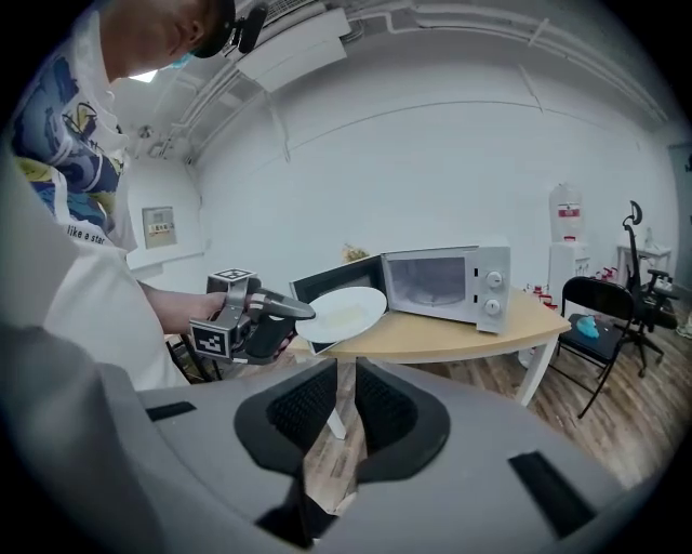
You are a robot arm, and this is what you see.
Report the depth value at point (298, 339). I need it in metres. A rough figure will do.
roughly 0.59 metres
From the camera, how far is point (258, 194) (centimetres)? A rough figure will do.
roughly 158 centimetres
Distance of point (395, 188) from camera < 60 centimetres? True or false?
false
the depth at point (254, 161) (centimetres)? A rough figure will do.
roughly 152 centimetres
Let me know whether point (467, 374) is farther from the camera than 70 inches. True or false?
false
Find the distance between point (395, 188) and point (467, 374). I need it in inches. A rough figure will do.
roughly 59 inches
